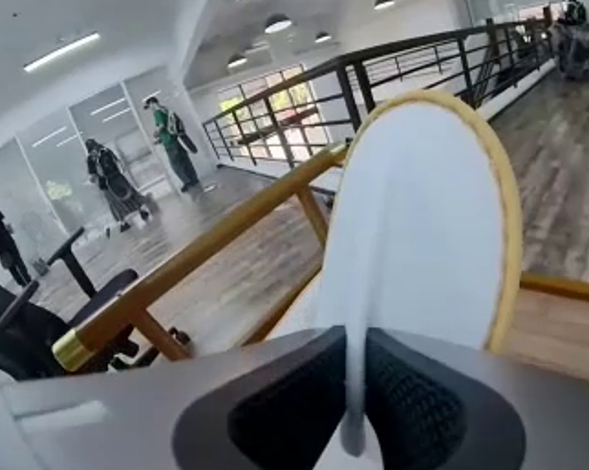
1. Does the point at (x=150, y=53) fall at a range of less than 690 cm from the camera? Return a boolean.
true
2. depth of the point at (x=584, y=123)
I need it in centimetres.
140.1 cm
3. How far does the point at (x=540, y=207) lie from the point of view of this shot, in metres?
1.063 m
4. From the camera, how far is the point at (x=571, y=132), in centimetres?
140.3 cm
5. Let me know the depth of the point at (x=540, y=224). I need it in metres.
0.988 m
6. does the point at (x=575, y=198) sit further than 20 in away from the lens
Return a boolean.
true
